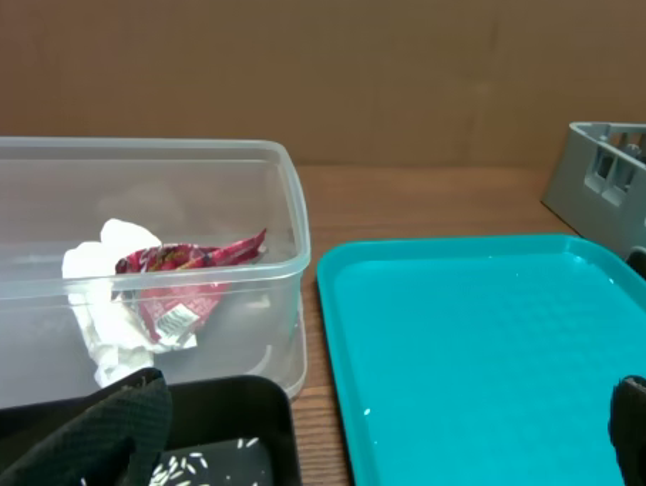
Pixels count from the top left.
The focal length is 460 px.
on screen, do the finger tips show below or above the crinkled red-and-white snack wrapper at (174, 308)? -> Below.
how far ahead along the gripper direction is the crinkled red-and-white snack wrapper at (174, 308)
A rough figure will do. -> 12 cm.
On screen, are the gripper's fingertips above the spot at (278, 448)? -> Yes.
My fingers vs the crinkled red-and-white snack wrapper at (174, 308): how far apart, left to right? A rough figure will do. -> 11 cm to the left.
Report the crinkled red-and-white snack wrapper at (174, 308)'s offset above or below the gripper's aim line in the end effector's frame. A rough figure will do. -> 7 cm down.
